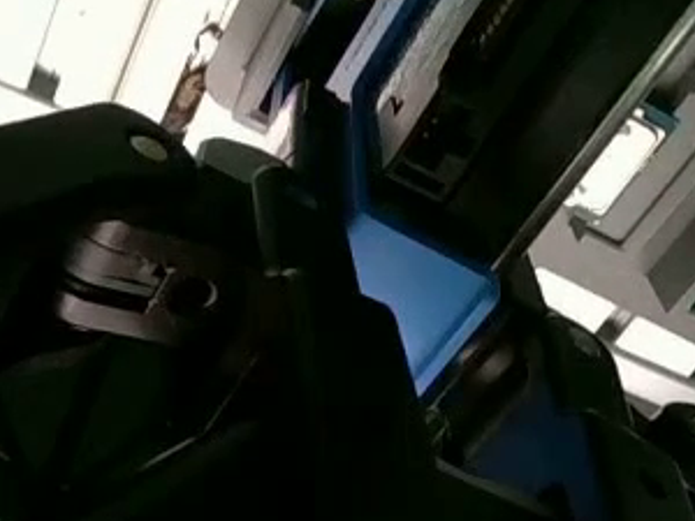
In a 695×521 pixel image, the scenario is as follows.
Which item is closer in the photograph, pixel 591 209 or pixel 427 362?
pixel 427 362

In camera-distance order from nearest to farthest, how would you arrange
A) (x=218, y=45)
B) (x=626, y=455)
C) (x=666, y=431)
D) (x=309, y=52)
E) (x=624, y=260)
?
(x=626, y=455)
(x=666, y=431)
(x=309, y=52)
(x=218, y=45)
(x=624, y=260)

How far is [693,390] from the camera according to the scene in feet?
1.075

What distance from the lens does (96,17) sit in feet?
0.848

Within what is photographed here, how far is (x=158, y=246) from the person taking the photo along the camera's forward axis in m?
0.104

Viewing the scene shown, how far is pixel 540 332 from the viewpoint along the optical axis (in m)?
0.127

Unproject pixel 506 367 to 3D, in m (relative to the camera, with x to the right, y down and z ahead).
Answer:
(0.022, 0.015, 0.129)

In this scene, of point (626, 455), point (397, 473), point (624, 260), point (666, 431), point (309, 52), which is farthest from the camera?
point (624, 260)

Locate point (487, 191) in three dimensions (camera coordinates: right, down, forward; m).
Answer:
(0.020, -0.010, 0.130)

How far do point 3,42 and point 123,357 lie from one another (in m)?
0.188

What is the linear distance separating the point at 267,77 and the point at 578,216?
103mm

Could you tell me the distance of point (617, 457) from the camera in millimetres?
100

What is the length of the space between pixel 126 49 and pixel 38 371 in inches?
7.19

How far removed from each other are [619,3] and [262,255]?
2.23 inches

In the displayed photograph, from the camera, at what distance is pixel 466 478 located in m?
0.094

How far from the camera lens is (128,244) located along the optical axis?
103 millimetres

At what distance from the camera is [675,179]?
267 mm

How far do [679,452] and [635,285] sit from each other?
0.179 m

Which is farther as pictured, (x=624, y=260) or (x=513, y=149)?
(x=624, y=260)

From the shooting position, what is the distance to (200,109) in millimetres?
274

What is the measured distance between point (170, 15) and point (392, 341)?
7.41 inches

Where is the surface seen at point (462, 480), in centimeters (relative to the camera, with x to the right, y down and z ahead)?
(1.1, 2.2, 9.2)

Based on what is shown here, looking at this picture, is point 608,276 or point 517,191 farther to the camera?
point 608,276
